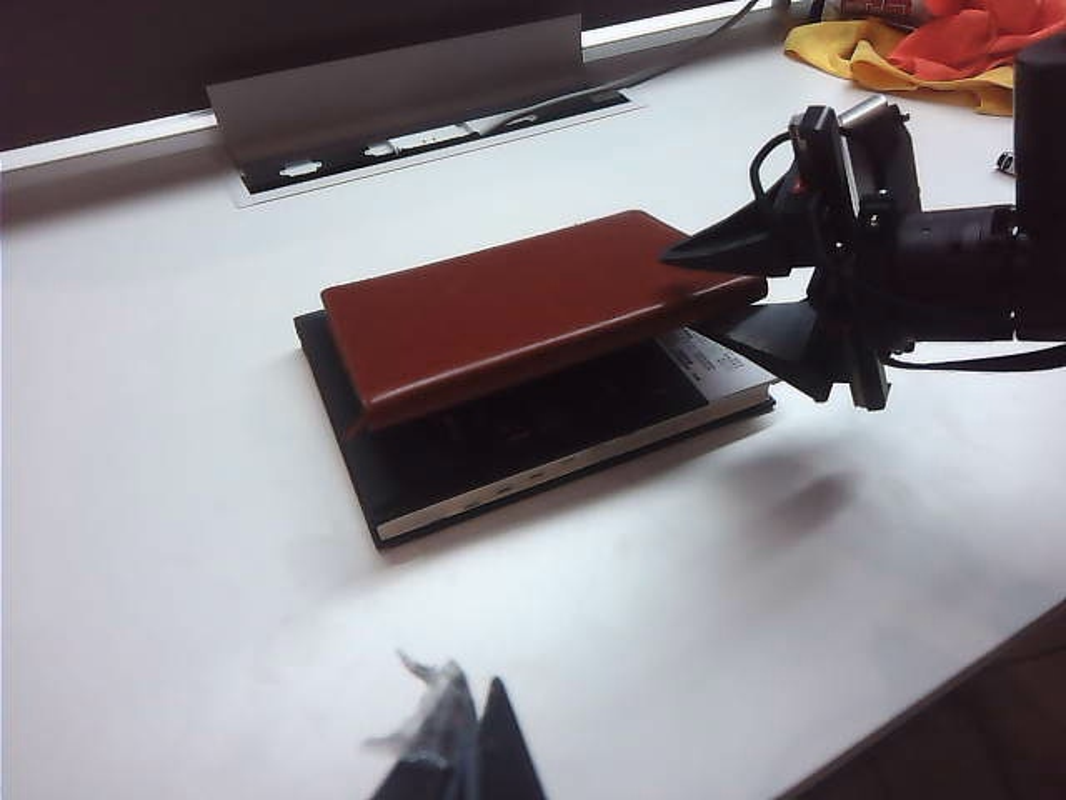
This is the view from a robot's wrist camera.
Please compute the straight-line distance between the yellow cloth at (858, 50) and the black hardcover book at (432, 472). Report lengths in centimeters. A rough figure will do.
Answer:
68 centimeters.
